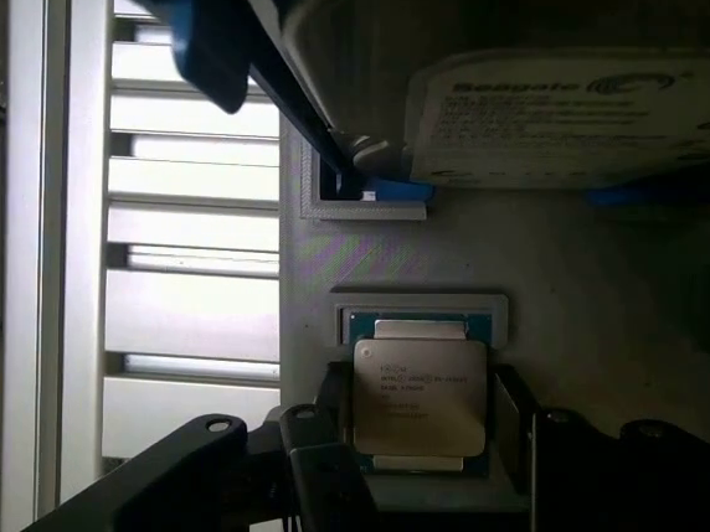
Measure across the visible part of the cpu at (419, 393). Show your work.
Actual size ≈ 4.6 cm
Edges: (419, 320), (419, 470)
Apparent size = 470 - 320 = 150 px
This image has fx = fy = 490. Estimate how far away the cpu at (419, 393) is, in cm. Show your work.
Depth = focal length * actual size / apparent size = 490 * 4.6 / 150 = 15.0 cm
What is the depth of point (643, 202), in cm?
15.0
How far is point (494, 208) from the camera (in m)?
0.16
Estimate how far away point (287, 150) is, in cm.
16.7
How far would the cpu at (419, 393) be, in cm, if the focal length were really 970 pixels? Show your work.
Depth = focal length * actual size / apparent size = 970 * 4.6 / 150 = 29.7 cm
